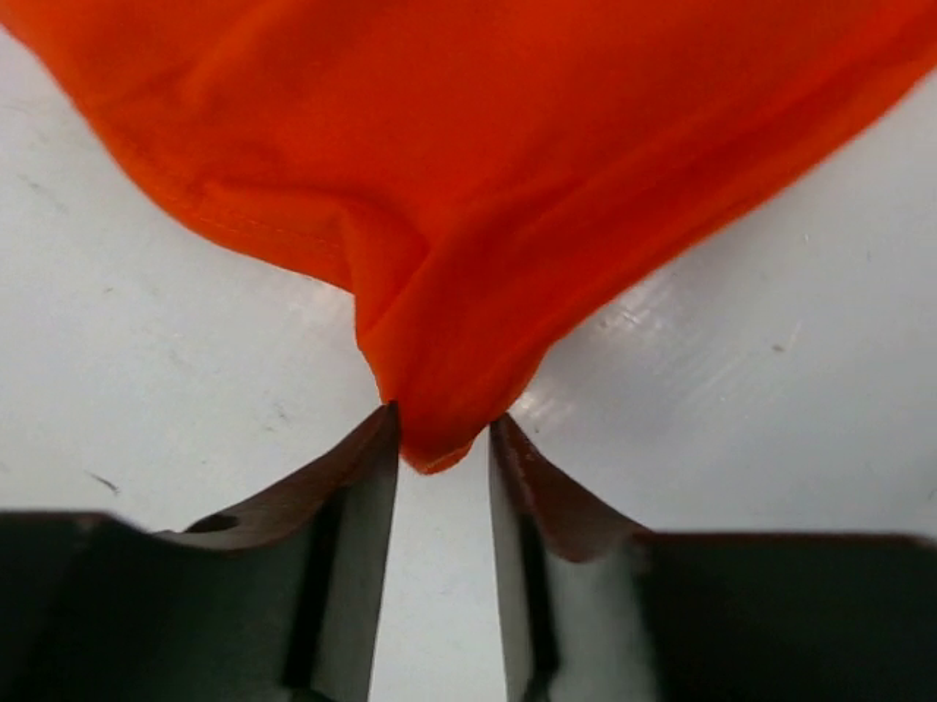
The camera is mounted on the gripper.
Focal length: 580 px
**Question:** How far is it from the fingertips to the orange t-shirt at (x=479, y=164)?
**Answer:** 2.8 inches.

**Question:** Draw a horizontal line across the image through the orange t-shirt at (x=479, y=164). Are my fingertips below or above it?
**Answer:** Below.

